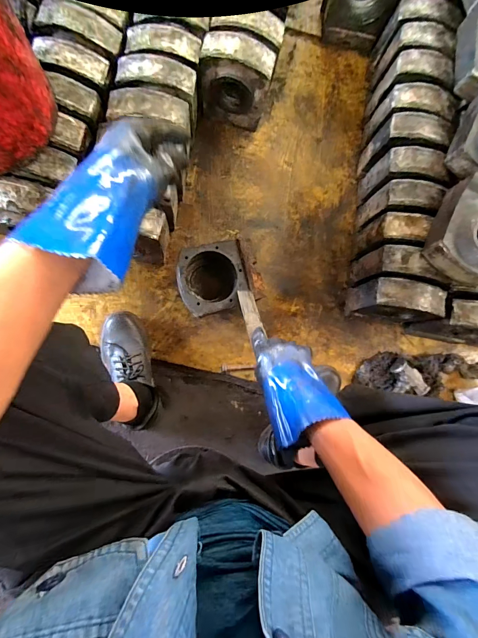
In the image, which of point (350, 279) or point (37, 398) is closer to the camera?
point (37, 398)

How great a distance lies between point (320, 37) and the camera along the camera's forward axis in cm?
90.1

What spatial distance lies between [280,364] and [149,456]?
0.44m

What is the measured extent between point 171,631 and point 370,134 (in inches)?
39.63

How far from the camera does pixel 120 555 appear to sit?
0.21m

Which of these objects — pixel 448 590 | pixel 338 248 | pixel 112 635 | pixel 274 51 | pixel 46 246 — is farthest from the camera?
pixel 338 248

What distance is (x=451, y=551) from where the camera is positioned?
27.9cm

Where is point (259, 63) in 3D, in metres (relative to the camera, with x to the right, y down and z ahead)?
(0.044, -0.547, 0.663)

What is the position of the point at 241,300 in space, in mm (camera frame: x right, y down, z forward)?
(6, -42, 694)

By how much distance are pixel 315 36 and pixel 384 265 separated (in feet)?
2.46

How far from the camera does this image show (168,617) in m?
0.17

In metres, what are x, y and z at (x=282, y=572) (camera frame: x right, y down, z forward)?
(0.034, 0.202, 0.247)

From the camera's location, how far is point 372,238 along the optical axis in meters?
0.73

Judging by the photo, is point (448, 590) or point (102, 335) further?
point (102, 335)

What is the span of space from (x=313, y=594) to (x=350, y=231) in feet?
2.66

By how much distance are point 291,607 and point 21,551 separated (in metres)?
0.27

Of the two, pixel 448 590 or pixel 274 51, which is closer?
pixel 448 590

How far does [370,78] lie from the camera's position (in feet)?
2.95

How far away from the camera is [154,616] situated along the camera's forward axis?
17.3cm

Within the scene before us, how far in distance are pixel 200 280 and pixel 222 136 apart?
1.330 feet

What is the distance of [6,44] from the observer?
1.432 feet

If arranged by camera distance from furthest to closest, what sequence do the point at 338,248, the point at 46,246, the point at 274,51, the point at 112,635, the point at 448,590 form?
the point at 338,248 > the point at 274,51 > the point at 448,590 > the point at 46,246 > the point at 112,635

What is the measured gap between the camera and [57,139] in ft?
1.97
